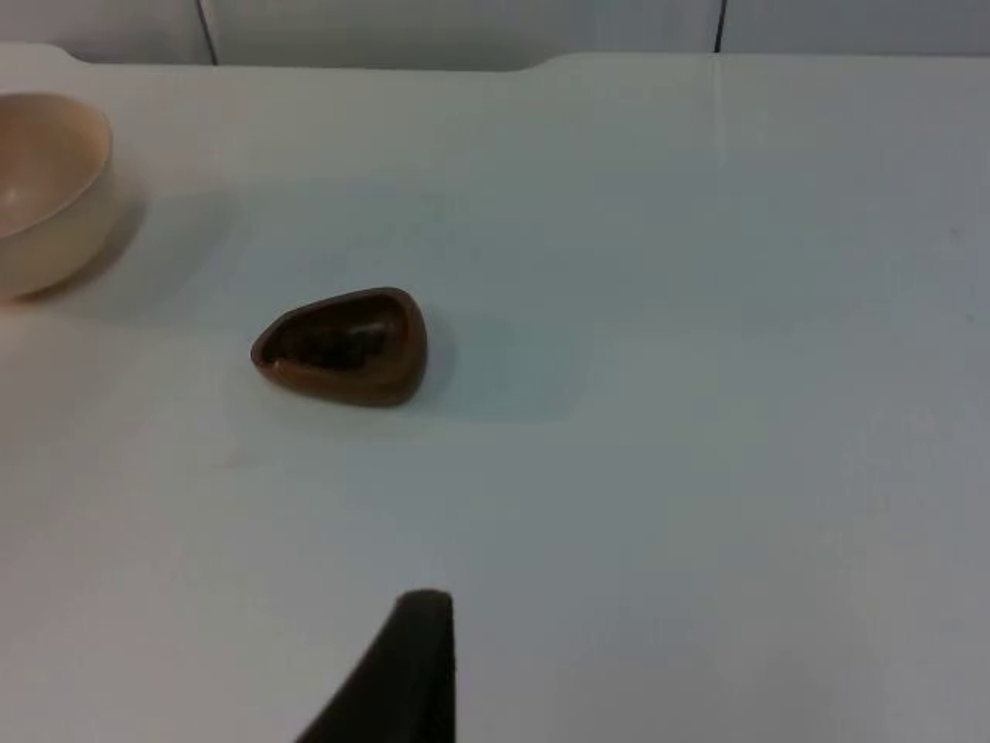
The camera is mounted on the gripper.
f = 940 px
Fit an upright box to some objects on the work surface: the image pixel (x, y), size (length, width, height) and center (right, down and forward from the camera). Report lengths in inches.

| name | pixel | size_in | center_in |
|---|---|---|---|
| brown wooden bowl | [365, 347] | [3.6, 2.3, 1.4] | [-3.2, -0.4, 20.2] |

